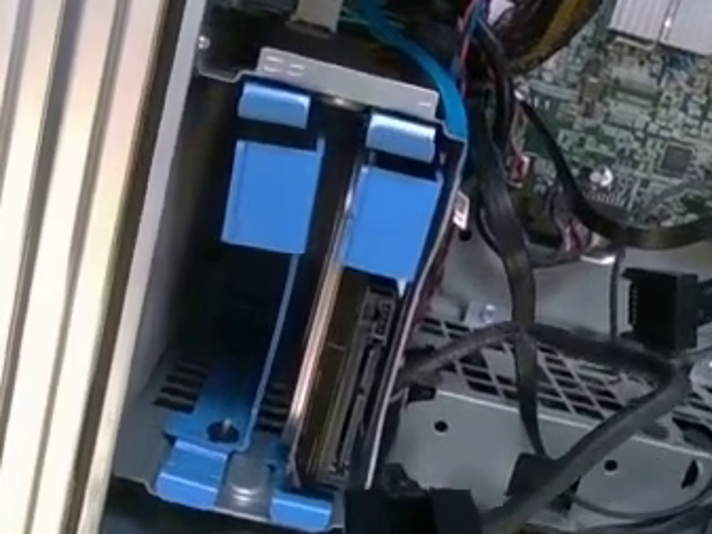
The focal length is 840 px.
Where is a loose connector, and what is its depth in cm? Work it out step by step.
Location: (651, 304)
Edges: (663, 271), (663, 353)
Apparent span = 353 - 271 = 82 px
Actual span ≈ 1.5 cm
Depth = focal length · actual span / apparent span = 840 · 1.5 / 82 = 15.4 cm
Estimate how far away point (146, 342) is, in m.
0.25
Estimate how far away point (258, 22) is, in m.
0.22
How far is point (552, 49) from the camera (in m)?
0.27
